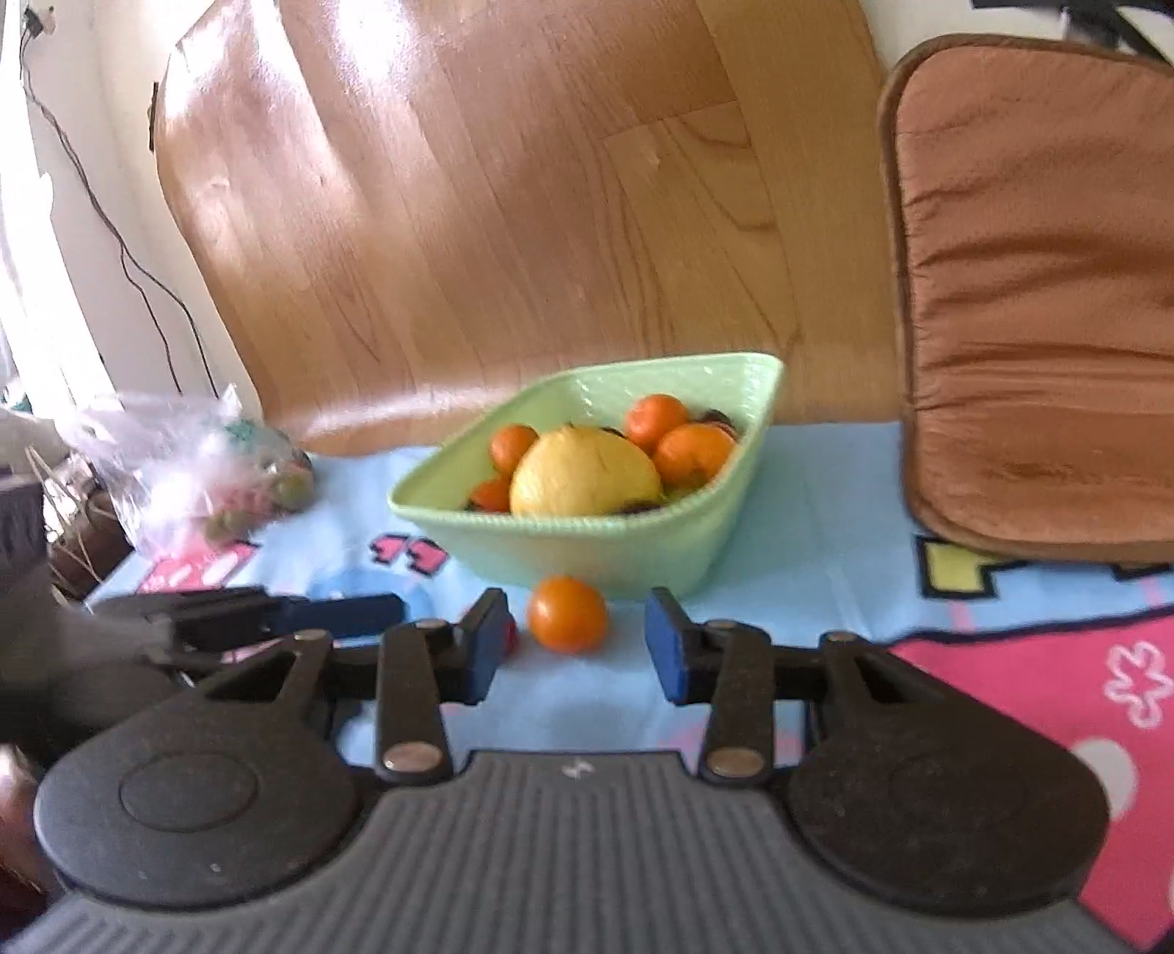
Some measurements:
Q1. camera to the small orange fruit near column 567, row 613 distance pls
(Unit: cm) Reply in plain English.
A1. The estimated depth of the small orange fruit near column 567, row 613 from the camera is 19.3 cm.

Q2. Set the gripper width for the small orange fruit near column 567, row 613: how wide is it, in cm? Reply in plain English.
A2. To grasp the small orange fruit near column 567, row 613, the gripper must open about 3.2 cm.

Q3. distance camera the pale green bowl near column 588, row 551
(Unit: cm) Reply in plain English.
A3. In camera coordinates, the pale green bowl near column 588, row 551 has a depth of 19.5 cm.

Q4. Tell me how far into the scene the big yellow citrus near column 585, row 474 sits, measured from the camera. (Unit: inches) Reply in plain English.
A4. From the lens, the big yellow citrus near column 585, row 474 is about 8.5 in away.

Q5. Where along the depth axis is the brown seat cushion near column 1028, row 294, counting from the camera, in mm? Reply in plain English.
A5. The brown seat cushion near column 1028, row 294 is at a depth of 219 mm.

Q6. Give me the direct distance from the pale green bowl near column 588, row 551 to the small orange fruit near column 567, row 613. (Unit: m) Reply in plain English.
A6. The distance separating the pale green bowl near column 588, row 551 and the small orange fruit near column 567, row 613 is roughly 0.024 m.

